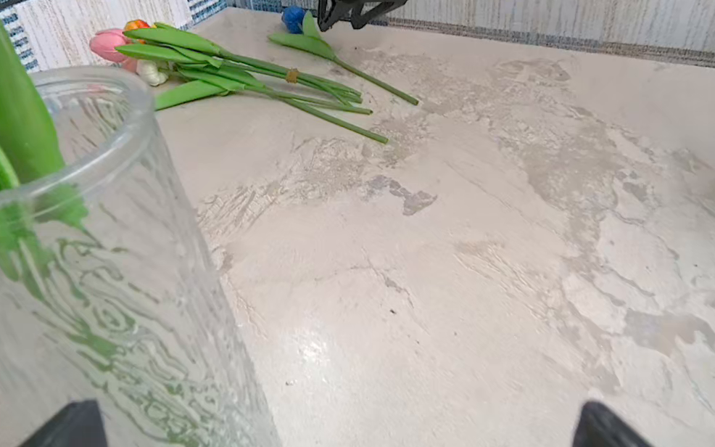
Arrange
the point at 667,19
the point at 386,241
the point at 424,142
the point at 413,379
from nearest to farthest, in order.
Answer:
the point at 413,379
the point at 386,241
the point at 424,142
the point at 667,19

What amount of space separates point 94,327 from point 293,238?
0.249 m

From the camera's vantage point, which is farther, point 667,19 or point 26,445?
point 667,19

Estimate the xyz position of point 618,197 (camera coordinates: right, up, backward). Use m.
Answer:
(0.201, 0.021, -0.389)

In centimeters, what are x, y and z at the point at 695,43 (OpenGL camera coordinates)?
(39.2, 19.8, -56.4)

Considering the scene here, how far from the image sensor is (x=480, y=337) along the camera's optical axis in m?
0.310

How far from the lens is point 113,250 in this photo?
12.5 cm

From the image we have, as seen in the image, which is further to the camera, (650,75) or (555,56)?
(555,56)

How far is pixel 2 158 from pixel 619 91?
0.536 m

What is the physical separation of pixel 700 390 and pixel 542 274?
0.097 metres

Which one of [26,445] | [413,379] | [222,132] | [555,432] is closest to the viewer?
[26,445]

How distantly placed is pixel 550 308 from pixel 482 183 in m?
0.122

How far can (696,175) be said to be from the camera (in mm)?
402

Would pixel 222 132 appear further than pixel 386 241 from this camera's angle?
Yes

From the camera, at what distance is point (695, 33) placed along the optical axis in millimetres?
558

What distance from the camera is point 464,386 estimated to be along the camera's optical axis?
0.289m

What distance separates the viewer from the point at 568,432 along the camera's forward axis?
270 millimetres

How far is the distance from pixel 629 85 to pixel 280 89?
0.376m

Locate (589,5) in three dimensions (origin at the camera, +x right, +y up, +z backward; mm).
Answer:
(286, 253, -585)

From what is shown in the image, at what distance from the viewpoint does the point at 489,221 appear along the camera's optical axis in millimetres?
379

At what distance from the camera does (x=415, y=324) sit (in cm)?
31.9

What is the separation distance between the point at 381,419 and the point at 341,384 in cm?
2.9

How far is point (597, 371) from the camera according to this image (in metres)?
0.292
